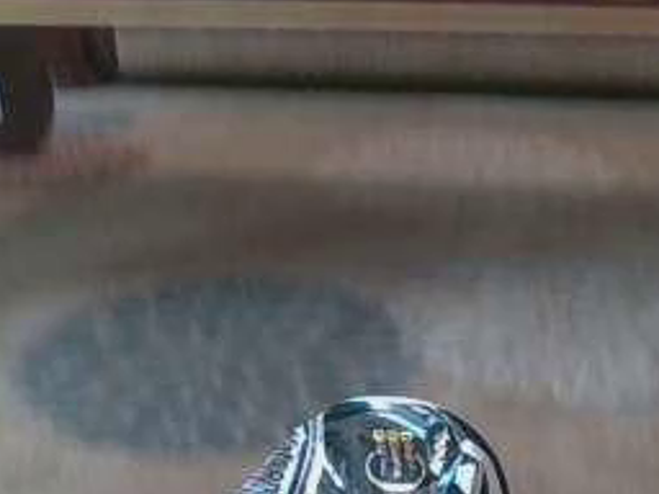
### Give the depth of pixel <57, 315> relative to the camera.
around 1.03 metres

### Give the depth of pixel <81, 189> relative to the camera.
around 1.44 metres

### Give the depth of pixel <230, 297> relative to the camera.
around 1.07 metres

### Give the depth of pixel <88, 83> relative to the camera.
around 2.02 metres

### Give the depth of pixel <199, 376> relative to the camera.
around 0.90 metres

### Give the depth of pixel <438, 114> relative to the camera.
around 1.83 metres

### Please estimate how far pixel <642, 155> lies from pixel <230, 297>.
around 0.80 metres

